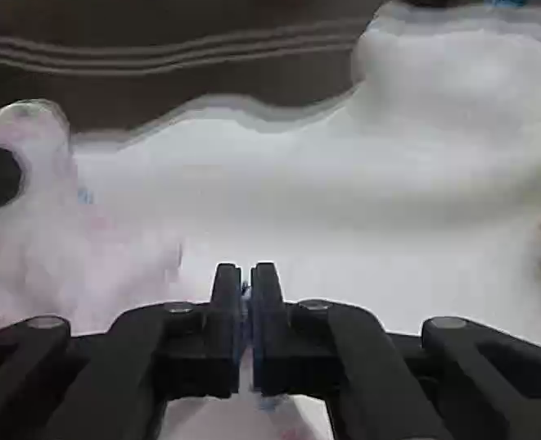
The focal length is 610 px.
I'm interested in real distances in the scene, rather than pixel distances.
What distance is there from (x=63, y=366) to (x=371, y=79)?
0.28 meters

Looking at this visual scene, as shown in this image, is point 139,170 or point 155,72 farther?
point 155,72

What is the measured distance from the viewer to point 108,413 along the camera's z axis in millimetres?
67

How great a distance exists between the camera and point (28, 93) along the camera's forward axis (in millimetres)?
356

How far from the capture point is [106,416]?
0.07 metres

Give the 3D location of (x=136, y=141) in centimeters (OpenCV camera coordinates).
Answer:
(-6.0, -3.5, 26.7)

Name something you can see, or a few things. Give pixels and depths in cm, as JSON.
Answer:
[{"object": "white towel", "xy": [412, 133], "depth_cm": 30.8}]

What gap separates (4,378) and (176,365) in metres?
0.03

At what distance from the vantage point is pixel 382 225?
28.3 cm

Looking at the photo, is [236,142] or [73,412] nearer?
[73,412]

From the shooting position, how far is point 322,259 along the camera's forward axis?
262 millimetres

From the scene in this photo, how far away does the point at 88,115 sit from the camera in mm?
347

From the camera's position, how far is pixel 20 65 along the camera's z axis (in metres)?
0.38

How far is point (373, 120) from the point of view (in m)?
0.32

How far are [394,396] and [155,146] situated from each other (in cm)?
21.5

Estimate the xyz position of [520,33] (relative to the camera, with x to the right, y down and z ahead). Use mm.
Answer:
(165, -117, 360)

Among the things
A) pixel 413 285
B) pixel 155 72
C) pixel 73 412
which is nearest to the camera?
pixel 73 412

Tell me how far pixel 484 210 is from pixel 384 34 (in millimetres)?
111
